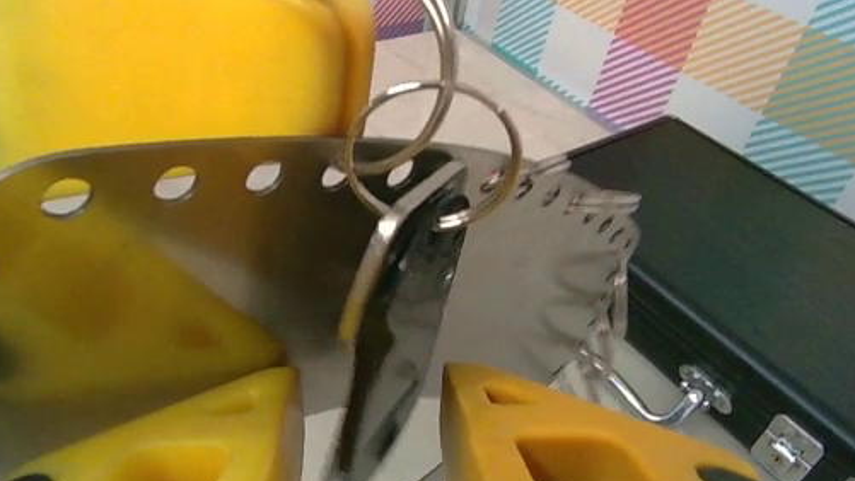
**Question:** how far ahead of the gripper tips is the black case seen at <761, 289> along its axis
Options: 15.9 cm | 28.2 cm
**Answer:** 28.2 cm

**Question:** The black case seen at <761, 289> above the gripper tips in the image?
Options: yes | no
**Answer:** yes

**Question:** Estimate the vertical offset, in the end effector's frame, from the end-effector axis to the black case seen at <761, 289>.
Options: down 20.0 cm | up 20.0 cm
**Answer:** down 20.0 cm

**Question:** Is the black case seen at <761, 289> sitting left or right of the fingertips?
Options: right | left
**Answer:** right

